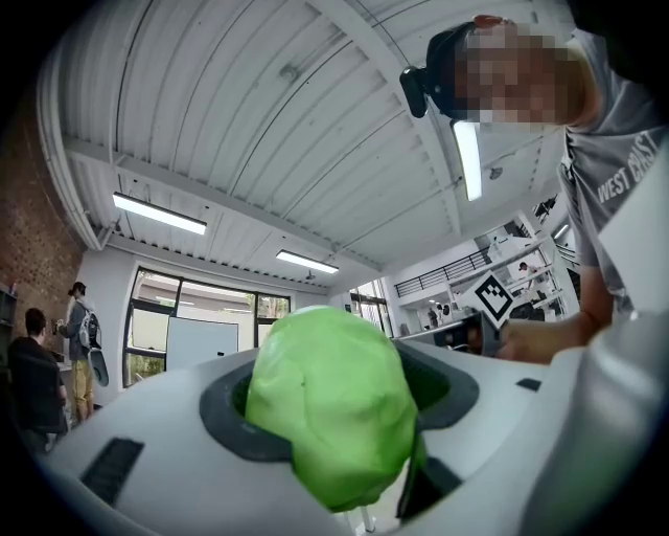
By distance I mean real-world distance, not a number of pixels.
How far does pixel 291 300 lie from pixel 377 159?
12.574 feet

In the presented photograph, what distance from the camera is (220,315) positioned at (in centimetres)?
288.8

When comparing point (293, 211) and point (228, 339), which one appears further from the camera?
point (228, 339)

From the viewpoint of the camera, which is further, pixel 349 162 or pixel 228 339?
pixel 228 339

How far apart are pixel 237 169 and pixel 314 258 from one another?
7.096ft

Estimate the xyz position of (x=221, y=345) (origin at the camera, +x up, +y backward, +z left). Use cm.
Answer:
(-133.7, -216.7, 198.6)

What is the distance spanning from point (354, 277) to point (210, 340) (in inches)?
144.26

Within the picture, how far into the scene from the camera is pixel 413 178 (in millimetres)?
1728

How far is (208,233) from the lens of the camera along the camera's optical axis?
2.060 m

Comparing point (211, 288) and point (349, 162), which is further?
point (211, 288)

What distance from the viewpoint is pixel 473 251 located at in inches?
264.81

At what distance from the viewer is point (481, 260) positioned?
6490mm

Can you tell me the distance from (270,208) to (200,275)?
2216mm

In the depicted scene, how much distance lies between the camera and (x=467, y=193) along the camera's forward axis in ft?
4.944

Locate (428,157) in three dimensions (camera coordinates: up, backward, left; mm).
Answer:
(1276, -1454, -1047)

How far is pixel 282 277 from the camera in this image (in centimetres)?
396.0

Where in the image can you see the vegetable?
(326, 403)

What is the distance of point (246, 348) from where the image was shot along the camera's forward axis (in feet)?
9.795
